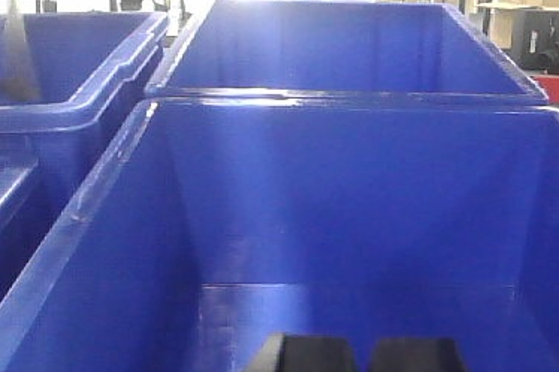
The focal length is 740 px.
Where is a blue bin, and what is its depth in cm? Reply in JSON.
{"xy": [259, 50], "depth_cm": 101.9}
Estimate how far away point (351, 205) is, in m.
0.63
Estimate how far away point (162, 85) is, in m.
0.64
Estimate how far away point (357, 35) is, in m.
1.03
